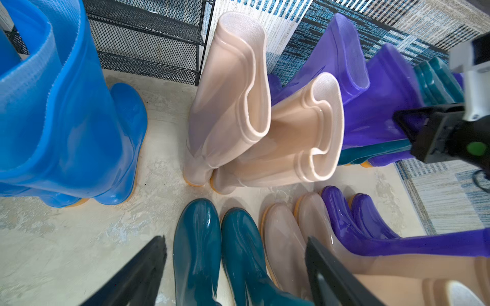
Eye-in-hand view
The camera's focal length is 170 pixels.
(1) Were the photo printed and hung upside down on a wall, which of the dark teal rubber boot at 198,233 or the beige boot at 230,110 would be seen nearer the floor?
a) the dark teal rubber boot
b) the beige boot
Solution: b
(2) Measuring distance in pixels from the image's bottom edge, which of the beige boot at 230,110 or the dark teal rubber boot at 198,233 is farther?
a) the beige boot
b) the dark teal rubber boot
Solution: a
